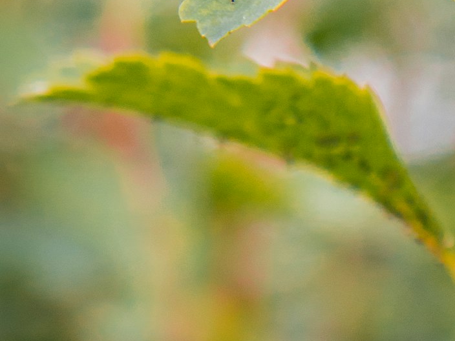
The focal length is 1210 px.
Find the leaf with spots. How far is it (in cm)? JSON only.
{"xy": [262, 121], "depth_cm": 9.8}
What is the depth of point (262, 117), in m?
0.098
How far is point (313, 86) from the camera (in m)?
0.095
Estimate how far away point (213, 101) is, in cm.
9.9
